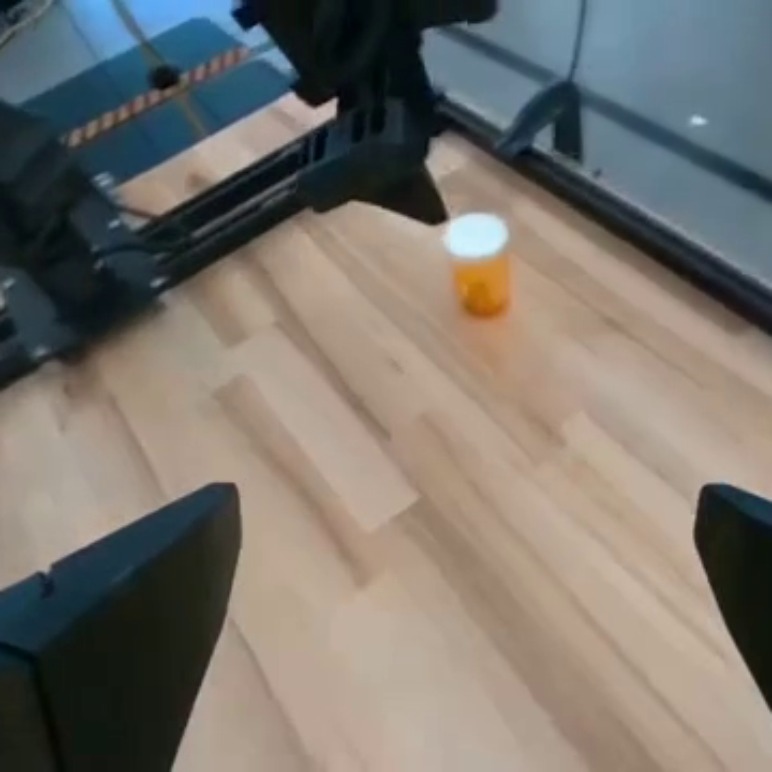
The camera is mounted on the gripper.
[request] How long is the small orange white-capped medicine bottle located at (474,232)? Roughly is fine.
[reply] 0.07 meters end to end.
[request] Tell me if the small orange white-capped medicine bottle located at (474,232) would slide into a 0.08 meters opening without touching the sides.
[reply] Yes
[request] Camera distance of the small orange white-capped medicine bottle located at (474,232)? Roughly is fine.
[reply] The depth is 0.49 meters.
